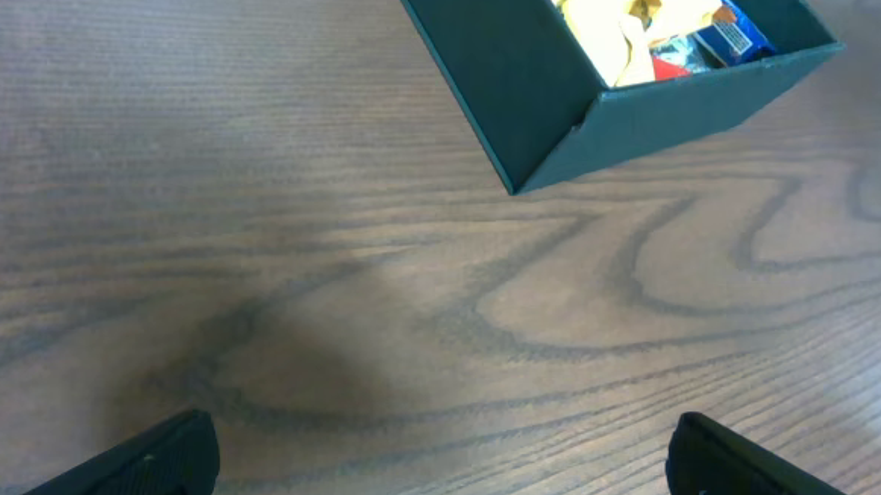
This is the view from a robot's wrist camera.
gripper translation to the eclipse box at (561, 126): Right: 2.2 inches, up: 1.2 inches and forward: 6.1 inches.
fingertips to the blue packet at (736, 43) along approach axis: 10.3 inches.
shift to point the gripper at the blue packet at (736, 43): Right: 7.3 inches and up: 2.4 inches.
